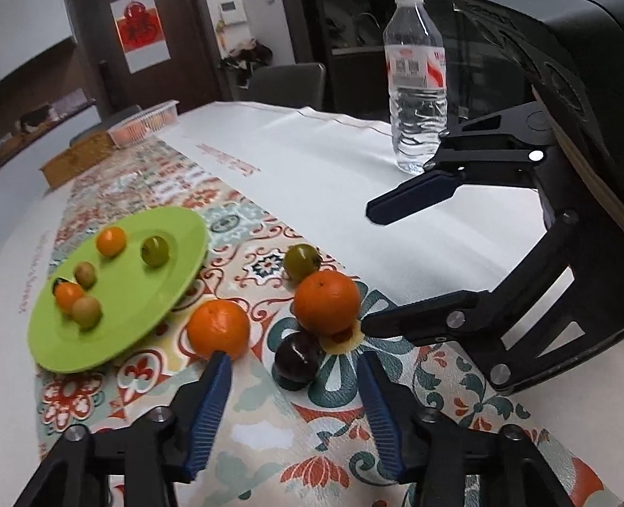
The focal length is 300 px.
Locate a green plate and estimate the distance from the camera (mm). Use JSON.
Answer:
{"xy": [140, 310], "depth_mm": 213}

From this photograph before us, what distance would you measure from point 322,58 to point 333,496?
6.986ft

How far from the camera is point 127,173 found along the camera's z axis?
54.6 centimetres

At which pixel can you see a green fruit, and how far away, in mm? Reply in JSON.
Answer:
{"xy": [302, 261], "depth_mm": 210}

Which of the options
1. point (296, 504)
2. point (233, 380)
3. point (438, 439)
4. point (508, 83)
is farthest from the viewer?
point (508, 83)

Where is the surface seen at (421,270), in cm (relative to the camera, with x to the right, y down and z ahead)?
(8.2, 1.1, 21.6)

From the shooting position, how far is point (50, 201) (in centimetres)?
61.3

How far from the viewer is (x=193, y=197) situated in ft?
1.220

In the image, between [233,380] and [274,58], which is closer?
[233,380]

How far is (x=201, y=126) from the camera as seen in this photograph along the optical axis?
2.374 ft

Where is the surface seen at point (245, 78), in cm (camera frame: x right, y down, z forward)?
(-44.8, -126.2, 185.9)

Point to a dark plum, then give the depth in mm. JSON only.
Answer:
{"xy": [297, 356], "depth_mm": 151}

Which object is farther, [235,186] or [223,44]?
[223,44]

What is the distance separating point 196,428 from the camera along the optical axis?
2.74 inches

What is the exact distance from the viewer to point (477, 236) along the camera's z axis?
0.238 meters

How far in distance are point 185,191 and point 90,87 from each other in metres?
1.932

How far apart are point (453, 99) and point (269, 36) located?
1.360 metres

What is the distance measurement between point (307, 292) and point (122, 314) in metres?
0.165

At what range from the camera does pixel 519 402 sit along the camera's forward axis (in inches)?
4.90

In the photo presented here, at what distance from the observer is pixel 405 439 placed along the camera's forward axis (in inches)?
2.56

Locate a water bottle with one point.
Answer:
(417,79)

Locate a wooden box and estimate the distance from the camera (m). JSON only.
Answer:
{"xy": [74, 165], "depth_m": 0.718}
